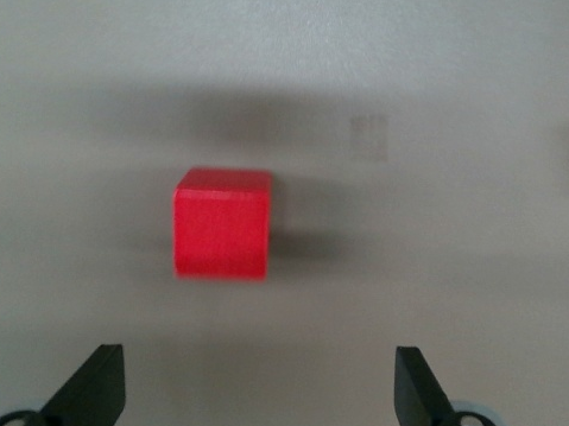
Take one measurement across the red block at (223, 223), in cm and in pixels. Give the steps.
Physical span ~ 5.1 cm
Edge pixels: (173, 222), (269, 225)
Span in pixels = sqrt((269 - 173)**2 + (225 - 222)**2) = 96 px
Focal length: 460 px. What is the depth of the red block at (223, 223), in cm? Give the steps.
Depth = focal length * physical span / span in pixels = 460 * 5.1 / 96 = 24.4 cm
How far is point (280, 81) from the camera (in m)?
0.267
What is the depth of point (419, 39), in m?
0.264
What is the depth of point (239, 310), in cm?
30.6
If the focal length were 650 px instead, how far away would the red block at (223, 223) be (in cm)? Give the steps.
Depth = focal length * physical span / span in pixels = 650 * 5.1 / 96 = 34.5 cm
